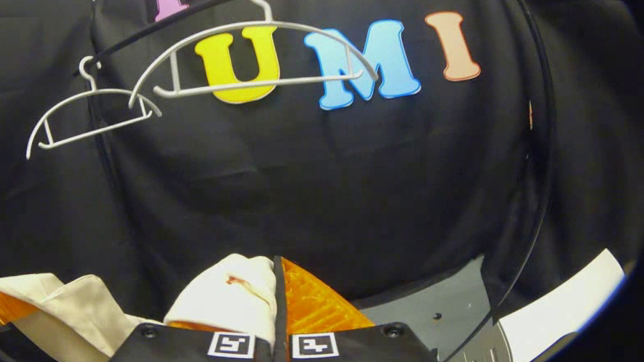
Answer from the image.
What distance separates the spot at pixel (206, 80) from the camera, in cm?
80.0
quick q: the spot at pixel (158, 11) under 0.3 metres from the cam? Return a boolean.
false
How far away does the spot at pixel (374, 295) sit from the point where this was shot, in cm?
127.2
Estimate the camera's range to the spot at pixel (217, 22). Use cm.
72.5
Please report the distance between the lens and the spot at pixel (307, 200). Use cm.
94.5
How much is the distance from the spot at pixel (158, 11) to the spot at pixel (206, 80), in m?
0.431
